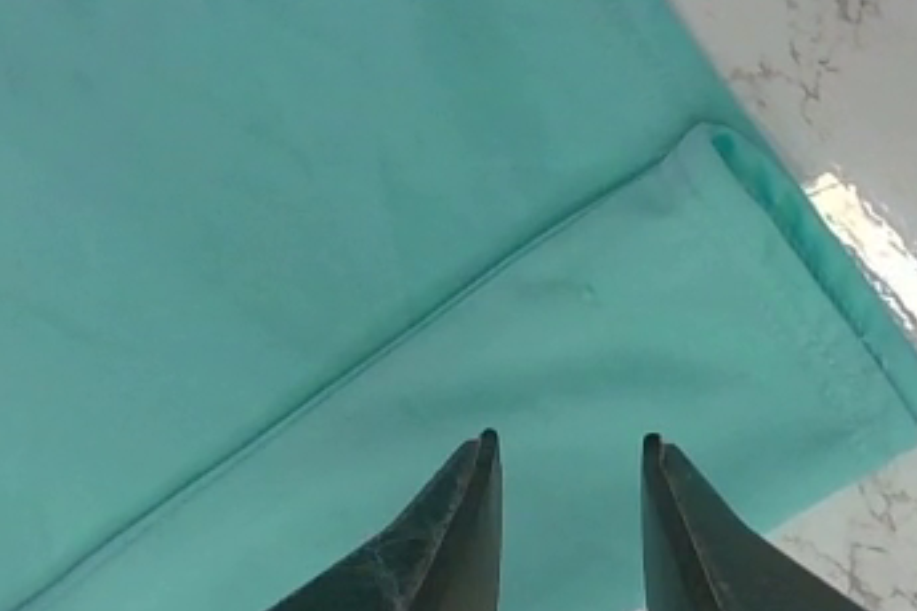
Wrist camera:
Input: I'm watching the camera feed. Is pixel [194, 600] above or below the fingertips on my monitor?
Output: Pixel [194, 600] appears below the fingertips in the picture.
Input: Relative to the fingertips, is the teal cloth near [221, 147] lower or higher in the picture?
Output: The teal cloth near [221, 147] is higher in the picture.
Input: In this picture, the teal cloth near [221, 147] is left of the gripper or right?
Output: Easy: left.
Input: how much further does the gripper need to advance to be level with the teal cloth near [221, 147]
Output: Still 0.141 m.
